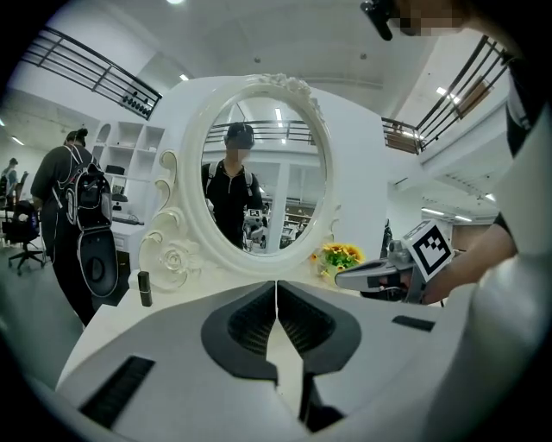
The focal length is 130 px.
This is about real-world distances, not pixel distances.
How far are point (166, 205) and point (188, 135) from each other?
0.522 ft

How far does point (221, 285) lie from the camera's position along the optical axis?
0.304 metres

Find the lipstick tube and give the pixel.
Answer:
[144,287]

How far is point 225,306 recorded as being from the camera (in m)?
0.066

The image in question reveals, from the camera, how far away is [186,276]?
9.95 inches

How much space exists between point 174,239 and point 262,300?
10.24 inches

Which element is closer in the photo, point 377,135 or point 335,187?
point 335,187

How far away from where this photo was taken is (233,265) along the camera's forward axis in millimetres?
306

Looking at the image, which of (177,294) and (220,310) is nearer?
(220,310)

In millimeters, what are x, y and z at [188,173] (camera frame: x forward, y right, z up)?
(237, -180, 96)

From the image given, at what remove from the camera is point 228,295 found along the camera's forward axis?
0.080 meters

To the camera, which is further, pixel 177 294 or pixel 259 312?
pixel 177 294

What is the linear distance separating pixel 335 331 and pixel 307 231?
1.494 feet

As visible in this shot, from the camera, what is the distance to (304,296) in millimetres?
78

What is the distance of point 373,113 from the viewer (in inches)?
29.12

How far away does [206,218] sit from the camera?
0.874ft

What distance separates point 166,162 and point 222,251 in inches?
9.19

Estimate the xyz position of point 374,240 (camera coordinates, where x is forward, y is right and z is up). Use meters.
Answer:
(0.706, 0.639, -0.133)
